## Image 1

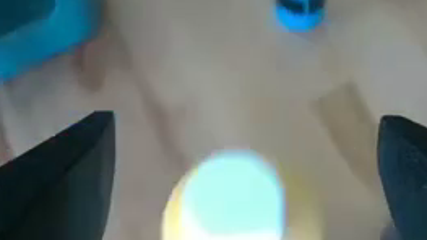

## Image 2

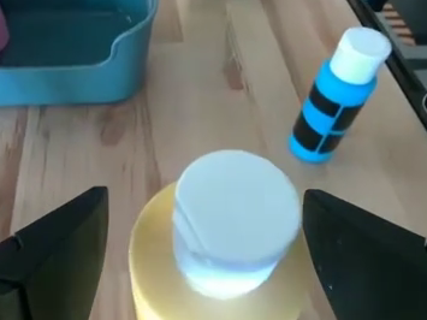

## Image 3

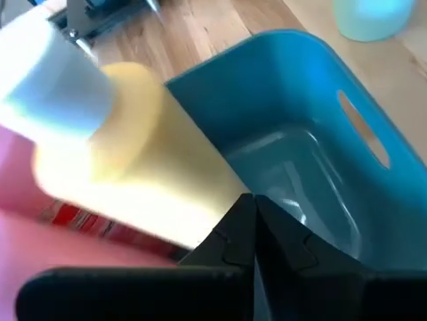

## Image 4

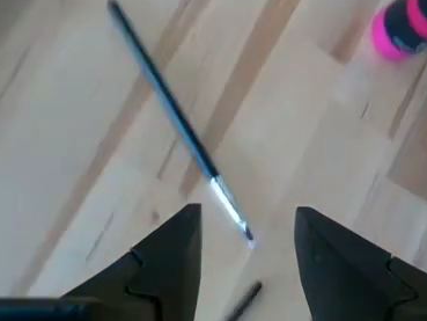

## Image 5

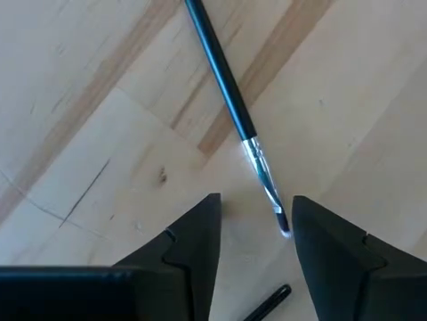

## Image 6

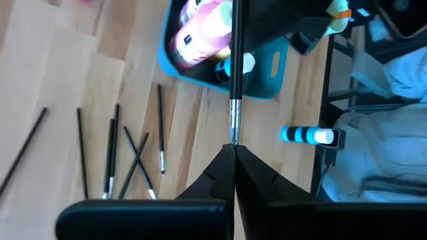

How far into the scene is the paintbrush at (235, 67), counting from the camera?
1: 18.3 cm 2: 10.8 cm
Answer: 2
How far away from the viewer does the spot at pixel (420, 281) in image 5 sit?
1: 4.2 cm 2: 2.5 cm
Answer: 1
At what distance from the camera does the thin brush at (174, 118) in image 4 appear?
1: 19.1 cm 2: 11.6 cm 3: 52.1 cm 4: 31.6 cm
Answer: 1
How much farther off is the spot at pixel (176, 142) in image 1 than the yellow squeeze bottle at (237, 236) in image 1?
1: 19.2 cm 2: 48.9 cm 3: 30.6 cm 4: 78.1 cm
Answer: 1
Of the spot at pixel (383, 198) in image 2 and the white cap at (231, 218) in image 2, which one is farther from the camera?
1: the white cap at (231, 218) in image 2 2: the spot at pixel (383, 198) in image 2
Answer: 2
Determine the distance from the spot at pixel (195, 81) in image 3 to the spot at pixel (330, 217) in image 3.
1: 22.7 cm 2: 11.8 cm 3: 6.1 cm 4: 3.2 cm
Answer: 2
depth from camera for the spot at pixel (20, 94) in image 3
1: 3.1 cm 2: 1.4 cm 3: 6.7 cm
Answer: 3
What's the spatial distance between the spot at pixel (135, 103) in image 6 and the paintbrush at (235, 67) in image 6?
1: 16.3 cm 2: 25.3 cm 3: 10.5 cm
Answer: 2
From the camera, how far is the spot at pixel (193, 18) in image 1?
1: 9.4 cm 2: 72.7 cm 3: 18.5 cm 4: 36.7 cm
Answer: 4
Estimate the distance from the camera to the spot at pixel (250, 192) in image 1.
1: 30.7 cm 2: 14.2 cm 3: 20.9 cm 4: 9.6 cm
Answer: 2
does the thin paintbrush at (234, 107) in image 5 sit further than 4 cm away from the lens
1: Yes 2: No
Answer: 1
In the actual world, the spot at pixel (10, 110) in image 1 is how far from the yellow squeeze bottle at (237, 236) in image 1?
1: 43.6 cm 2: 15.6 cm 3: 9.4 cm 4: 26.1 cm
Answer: 4
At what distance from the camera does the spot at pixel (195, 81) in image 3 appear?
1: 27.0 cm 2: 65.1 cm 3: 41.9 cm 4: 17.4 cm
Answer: 4
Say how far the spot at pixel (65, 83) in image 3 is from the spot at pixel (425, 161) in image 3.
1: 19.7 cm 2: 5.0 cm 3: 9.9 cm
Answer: 1
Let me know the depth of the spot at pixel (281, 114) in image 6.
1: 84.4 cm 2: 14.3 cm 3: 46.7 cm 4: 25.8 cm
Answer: 3
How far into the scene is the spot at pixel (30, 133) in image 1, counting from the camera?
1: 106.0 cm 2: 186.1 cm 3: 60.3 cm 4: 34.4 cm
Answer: 4
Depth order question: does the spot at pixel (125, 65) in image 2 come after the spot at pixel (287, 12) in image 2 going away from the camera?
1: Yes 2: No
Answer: 2
